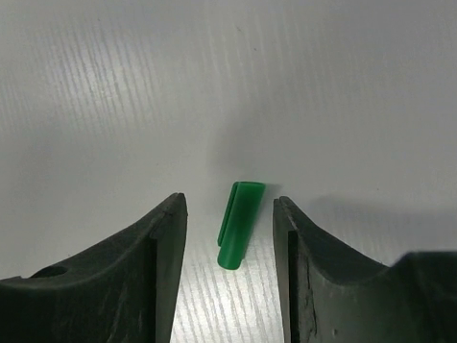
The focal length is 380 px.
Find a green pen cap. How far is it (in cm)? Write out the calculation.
Position in the image: (239, 226)
Edges: (225, 269), (251, 181)
Apparent span = sqrt((251 - 225)^2 + (269 - 181)^2) = 92 px
True span: about 4.2 cm
Distance from the camera = focal length * true span / apparent span = 380 * 4.2 / 92 = 17.3 cm
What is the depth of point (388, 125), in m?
0.15
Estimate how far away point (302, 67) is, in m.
0.16
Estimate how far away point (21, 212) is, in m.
0.20
